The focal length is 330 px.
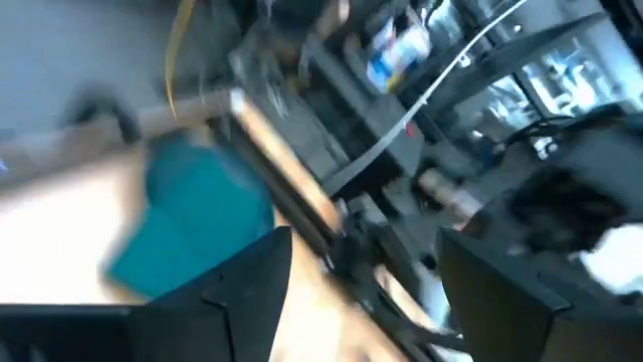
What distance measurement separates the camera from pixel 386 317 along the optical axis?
0.592m

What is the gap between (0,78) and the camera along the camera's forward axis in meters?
1.147

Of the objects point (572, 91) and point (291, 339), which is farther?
point (572, 91)

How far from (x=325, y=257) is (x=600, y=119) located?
1.367 ft

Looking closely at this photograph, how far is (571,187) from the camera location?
0.220 metres

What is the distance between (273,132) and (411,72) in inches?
26.08

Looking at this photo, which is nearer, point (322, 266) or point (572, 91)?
point (322, 266)

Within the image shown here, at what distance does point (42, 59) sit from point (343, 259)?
1534 millimetres

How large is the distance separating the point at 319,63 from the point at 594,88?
3111 mm

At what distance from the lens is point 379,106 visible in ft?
2.990

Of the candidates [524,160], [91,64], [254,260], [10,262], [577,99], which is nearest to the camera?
[254,260]

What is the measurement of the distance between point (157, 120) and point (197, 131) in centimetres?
6.5

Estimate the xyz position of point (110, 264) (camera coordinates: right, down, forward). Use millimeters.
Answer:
(-201, 75, 301)

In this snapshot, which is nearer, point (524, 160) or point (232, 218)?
point (232, 218)

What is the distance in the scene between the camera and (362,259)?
570 mm

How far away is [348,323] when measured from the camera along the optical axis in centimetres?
52.4

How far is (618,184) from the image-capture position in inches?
7.67

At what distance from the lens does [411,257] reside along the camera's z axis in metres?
0.528

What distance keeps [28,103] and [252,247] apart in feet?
5.083

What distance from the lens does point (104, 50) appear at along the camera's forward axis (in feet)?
5.231

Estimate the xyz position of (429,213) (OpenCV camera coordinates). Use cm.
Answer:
(17.3, 4.8, 53.5)

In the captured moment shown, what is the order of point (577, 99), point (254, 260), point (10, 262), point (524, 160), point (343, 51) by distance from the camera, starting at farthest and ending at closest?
point (577, 99)
point (343, 51)
point (524, 160)
point (10, 262)
point (254, 260)

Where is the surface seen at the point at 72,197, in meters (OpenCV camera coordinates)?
(-0.241, 0.013, 0.308)
